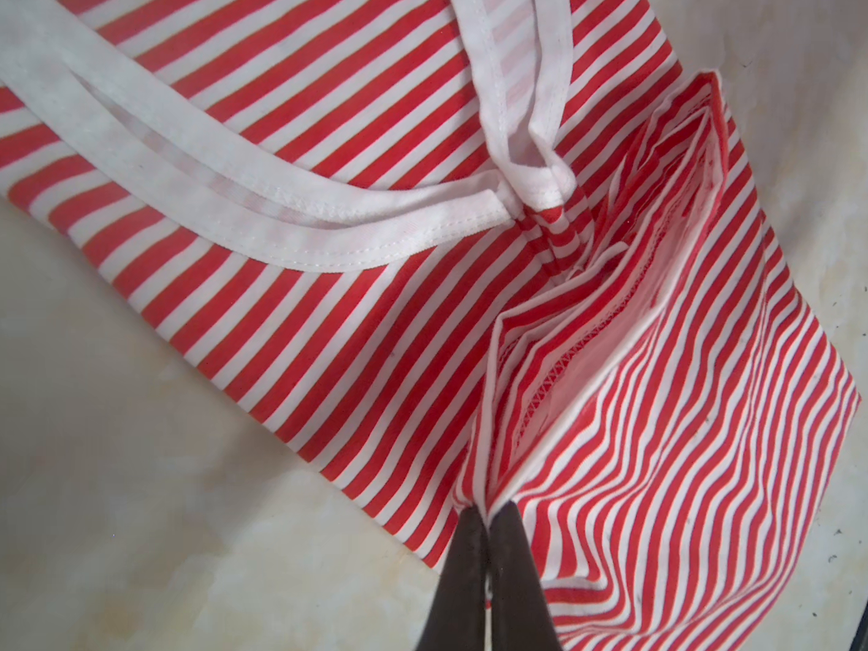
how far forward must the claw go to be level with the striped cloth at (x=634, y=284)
Approx. 6.2 centimeters
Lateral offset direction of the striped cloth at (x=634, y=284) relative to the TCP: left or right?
Right
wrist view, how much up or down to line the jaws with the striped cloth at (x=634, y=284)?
3.2 centimeters up
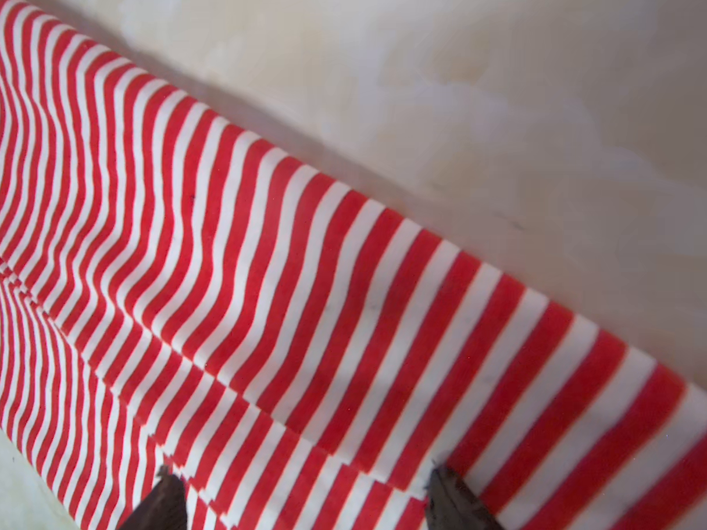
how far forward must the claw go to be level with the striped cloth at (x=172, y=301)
Approx. 5.0 centimeters
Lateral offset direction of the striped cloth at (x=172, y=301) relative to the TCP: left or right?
Left
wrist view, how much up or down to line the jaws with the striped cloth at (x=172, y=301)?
2.2 centimeters up
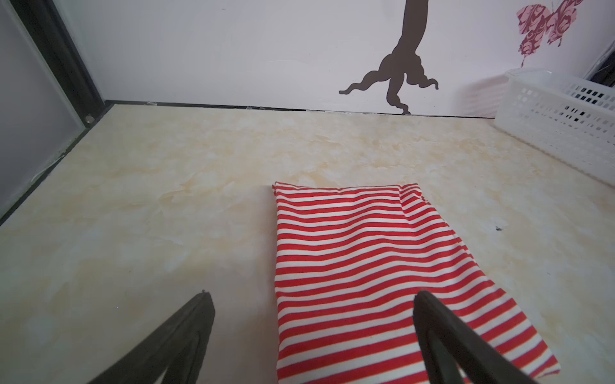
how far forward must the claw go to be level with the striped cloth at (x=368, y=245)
Approx. 10.7 centimeters
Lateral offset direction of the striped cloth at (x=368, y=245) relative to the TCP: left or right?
Right
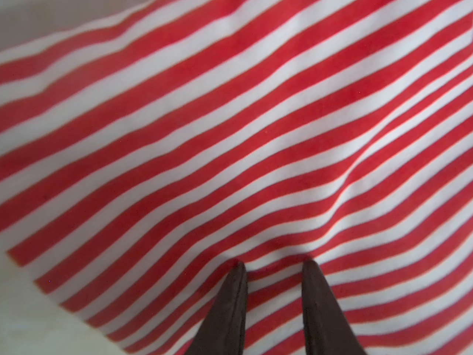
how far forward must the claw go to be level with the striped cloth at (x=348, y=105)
Approx. 1.5 centimeters
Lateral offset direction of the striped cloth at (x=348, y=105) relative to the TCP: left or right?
Right
